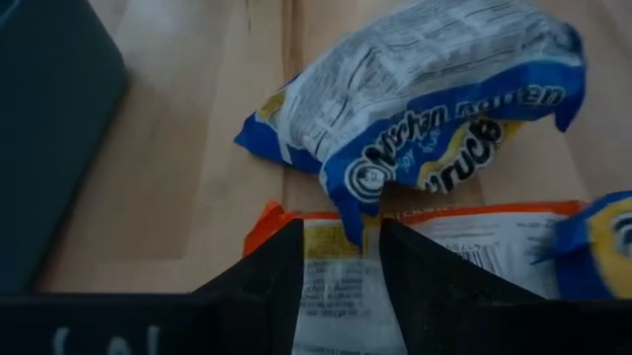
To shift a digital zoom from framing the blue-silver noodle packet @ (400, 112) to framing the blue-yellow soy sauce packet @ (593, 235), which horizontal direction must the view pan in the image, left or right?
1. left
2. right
2
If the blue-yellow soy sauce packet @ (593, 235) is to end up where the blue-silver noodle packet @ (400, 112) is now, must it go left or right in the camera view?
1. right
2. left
2
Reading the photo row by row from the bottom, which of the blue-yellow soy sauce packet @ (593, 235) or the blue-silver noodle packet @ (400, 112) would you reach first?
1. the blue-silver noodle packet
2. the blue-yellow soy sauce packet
2
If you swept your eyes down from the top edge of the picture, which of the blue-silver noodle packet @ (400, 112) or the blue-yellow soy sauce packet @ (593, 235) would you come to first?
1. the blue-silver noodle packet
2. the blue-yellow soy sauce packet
1
